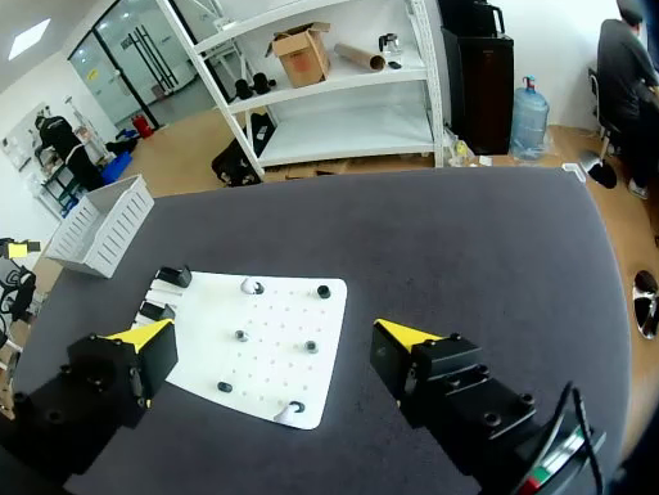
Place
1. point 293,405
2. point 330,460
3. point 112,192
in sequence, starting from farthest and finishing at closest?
point 112,192
point 293,405
point 330,460

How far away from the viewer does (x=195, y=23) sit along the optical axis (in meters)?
2.078

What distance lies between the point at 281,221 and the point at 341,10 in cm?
149.2

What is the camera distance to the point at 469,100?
1141 millimetres

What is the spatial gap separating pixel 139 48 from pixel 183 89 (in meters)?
0.929

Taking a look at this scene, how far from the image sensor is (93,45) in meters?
1.828

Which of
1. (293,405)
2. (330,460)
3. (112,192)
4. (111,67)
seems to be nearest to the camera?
(330,460)

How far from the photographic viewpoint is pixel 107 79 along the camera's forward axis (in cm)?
235.0

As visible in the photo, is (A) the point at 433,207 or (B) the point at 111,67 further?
(B) the point at 111,67

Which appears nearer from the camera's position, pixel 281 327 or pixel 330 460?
pixel 330 460

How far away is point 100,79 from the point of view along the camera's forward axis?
231.6 cm

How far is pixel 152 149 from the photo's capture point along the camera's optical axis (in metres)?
2.871

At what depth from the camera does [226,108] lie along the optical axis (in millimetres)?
1300

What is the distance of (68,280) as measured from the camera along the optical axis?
0.450m

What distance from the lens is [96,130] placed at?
8.944 ft

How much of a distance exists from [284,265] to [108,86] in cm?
446.2

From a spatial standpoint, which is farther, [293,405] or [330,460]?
[293,405]

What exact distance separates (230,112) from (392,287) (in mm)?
1449

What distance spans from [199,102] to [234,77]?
0.654 metres

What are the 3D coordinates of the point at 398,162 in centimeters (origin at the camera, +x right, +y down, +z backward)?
(41.5, -48.1, -149.5)

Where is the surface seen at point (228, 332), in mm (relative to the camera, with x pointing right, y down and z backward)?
(-113, 99, -286)

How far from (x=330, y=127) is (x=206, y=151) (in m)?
1.359

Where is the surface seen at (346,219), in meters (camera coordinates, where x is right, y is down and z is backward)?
(0.022, -0.037, -0.355)
